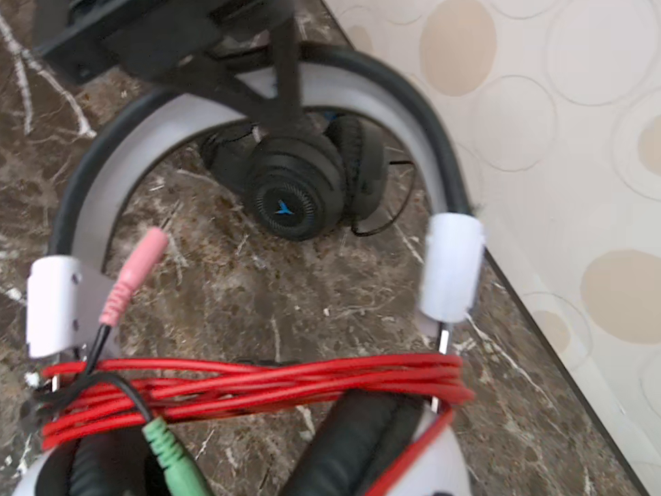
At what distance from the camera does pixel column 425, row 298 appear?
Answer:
I'd say 160 millimeters.
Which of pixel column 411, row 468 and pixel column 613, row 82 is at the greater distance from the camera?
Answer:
That would be pixel column 613, row 82.
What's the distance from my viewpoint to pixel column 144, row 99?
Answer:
I'd estimate 179 millimeters.
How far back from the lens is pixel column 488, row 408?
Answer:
The depth is 492 millimeters.
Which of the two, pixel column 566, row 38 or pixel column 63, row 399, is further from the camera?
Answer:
Pixel column 566, row 38.
